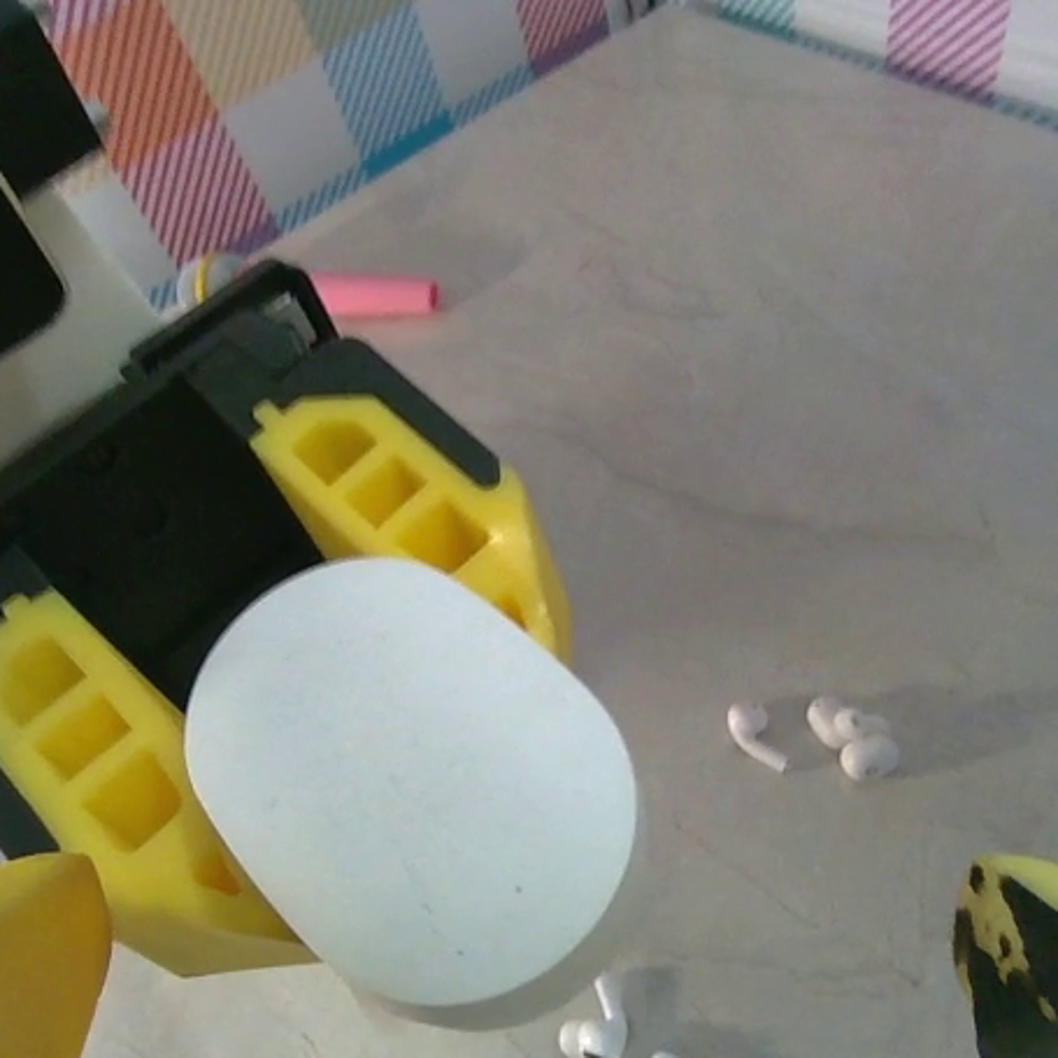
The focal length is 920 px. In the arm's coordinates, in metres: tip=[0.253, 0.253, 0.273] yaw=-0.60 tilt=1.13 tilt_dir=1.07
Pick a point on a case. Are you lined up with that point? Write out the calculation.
Case: at (415, 794)
Going straight down, the gripper lands at: (531, 905)
Gap right in the picture ≈ -0.010 m
Gap up in the picture ≈ 0.009 m
Picture right, in the arm's axes = (cos(yaw), sin(yaw)) = (cos(-0.60), sin(-0.60)) = (0.825, -0.565)
Picture up, in the arm's axes = (-sin(yaw), cos(yaw)) = (0.565, 0.825)
Move = gap right * picture right + gap up * picture up = -0.010 * (0.825, -0.565) + 0.009 * (0.565, 0.825) = (-0.003, 0.013) m
New position = tip + move = (0.253, 0.253) + (-0.003, 0.013) = (0.250, 0.266) m
Distance to move = sqrt((-0.003)^2 + 0.013^2) = 0.013 m
Lined up (within 0.02 m)? 0.013 < 0.02, so yes
